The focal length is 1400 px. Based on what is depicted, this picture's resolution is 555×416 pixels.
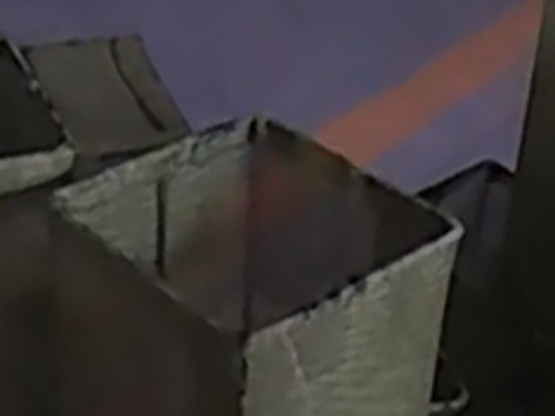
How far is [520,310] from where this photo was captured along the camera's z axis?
104.3cm

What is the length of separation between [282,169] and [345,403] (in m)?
0.137

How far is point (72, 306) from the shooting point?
678 mm

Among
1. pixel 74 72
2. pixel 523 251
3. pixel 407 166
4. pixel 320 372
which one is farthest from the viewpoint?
pixel 407 166

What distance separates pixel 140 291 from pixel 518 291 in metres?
0.469

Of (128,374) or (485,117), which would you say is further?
(485,117)

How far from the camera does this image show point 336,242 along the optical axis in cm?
69.6

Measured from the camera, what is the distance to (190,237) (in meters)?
0.745

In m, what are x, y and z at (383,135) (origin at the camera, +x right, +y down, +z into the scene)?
(0.136, -0.093, 1.810)

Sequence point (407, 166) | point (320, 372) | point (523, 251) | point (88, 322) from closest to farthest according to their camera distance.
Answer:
point (320, 372) → point (88, 322) → point (523, 251) → point (407, 166)

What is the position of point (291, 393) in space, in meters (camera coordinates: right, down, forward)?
(0.006, 0.079, 0.606)

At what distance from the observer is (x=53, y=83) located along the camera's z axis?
154.1 cm

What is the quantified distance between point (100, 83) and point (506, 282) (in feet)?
2.222

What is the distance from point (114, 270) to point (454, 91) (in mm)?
1224

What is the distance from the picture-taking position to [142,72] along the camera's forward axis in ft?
5.327

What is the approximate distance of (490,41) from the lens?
1859mm

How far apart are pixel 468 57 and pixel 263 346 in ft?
4.273

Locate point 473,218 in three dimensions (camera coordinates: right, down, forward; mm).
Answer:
(163, 8, 1181)

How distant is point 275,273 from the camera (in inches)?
28.04

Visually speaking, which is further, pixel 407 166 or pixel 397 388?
pixel 407 166

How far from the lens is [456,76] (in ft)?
5.977

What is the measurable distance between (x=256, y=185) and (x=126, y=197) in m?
0.075
